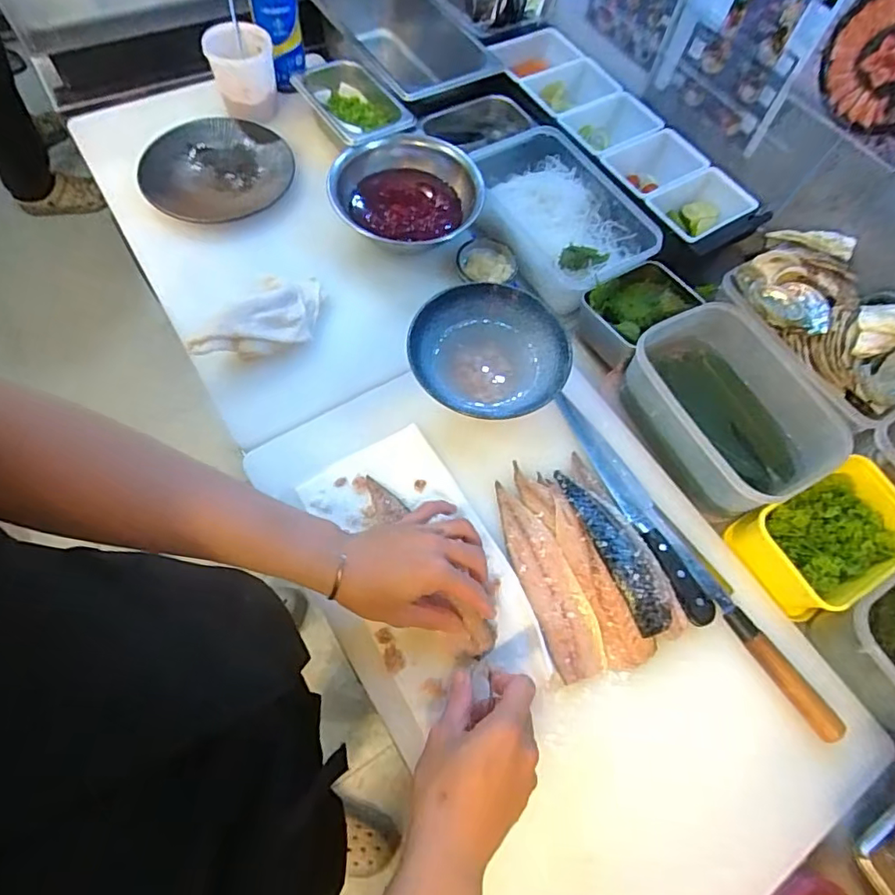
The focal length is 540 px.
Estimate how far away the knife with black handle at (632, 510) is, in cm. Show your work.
Edges: (557, 396), (709, 624)
Real size ≈ 29.9 cm
Size in the image = √((709 - 557)² + (624 - 396)²) = 274 px
Depth = focal length × real size / size in the image = 540 × 29.9 / 274 = 58.9 cm
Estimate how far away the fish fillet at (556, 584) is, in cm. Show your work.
Edges: (497, 482), (581, 679)
Real size ≈ 21.6 cm
Size in the image = √((581 - 497)² + (679 - 482)²) = 214 px
Depth = focal length × real size / size in the image = 540 × 21.6 / 214 = 54.5 cm
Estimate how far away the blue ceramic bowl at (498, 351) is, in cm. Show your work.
Edges: (406, 351), (572, 351)
Real size ≈ 18.7 cm
Size in the image = 572 - 406 = 166 px
Depth = focal length × real size / size in the image = 540 × 18.7 / 166 = 60.8 cm
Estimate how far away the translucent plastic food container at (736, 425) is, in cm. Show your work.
Edges: (653, 326), (796, 494)
Real size ≈ 25.2 cm
Size in the image = √((796 - 653)² + (494 - 326)²) = 221 px
Depth = focal length × real size / size in the image = 540 × 25.2 / 221 = 61.6 cm
